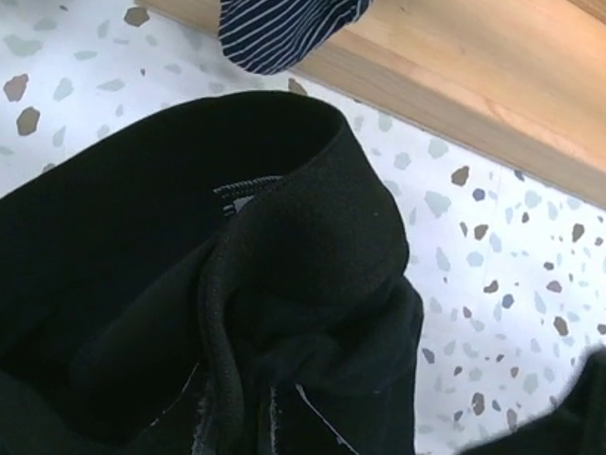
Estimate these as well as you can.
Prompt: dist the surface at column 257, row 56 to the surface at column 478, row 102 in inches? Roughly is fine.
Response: 8 inches

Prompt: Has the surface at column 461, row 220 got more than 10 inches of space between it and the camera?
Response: Yes

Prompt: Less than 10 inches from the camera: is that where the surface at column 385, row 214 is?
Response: Yes

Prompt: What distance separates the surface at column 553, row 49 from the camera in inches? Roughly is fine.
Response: 25 inches

